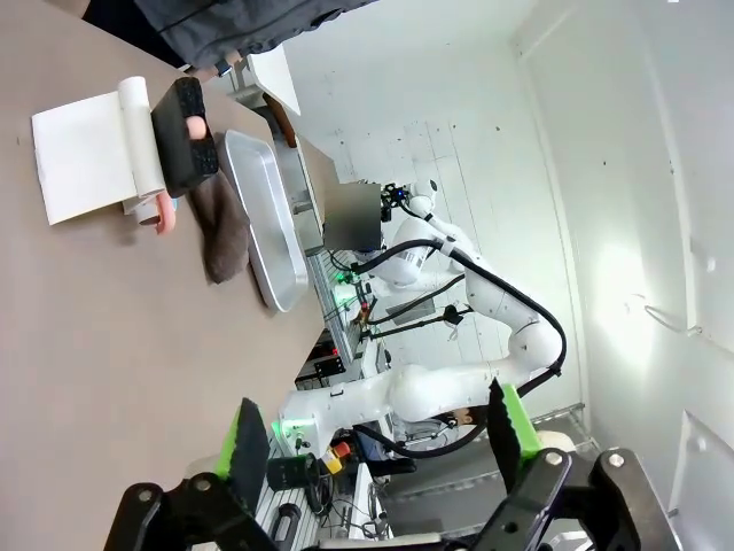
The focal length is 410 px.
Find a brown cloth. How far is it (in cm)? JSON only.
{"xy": [220, 212], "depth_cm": 57.5}
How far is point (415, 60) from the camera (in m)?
3.547
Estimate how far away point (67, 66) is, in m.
0.290
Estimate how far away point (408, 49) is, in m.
3.422
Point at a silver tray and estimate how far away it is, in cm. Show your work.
Position in the image: (246, 157)
Edge pixels: (239, 132), (292, 307)
Apparent size = sqrt((292 - 239)^2 + (307 - 132)^2) = 183 px
Actual size ≈ 37.0 cm
Depth = focal length * actual size / apparent size = 410 * 37.0 / 183 = 82.9 cm
